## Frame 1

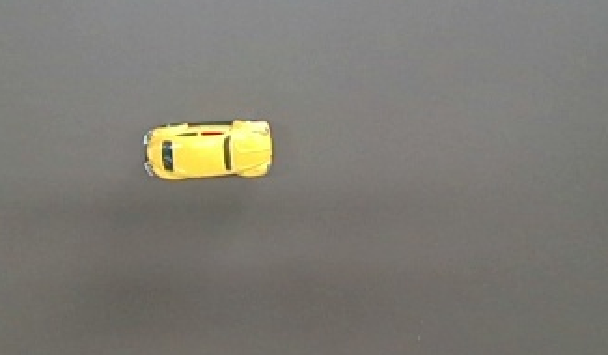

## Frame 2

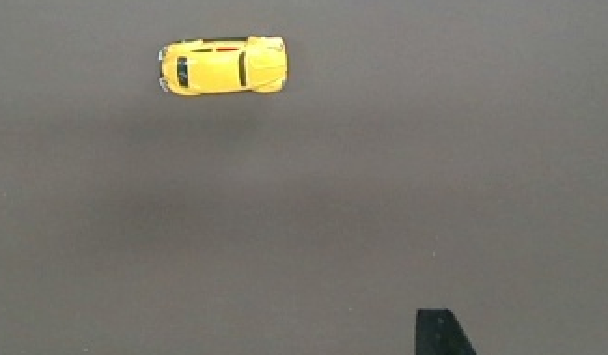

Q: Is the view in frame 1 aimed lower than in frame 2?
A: no
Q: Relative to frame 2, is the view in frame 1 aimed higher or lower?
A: higher
